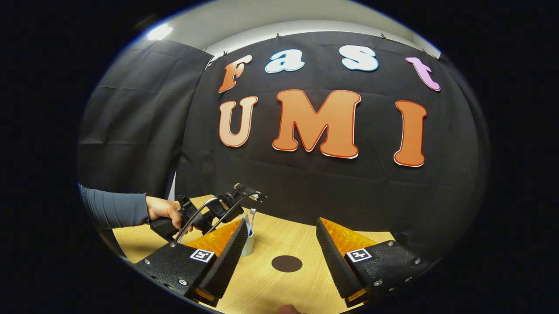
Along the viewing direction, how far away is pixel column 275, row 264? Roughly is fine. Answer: 32 cm
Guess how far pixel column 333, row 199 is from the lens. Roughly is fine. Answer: 53 cm
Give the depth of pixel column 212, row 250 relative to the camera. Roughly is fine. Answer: 8 cm
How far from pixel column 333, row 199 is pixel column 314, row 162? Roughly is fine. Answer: 20 cm
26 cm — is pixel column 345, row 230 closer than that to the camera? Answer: Yes
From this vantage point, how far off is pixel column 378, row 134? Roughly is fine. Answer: 41 cm
